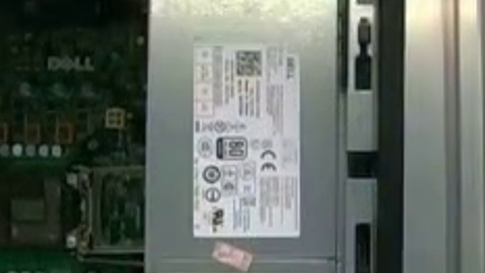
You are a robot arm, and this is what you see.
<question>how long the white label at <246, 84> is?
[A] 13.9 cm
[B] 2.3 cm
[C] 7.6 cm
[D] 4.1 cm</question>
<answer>C</answer>
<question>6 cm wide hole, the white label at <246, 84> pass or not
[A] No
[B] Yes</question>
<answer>B</answer>
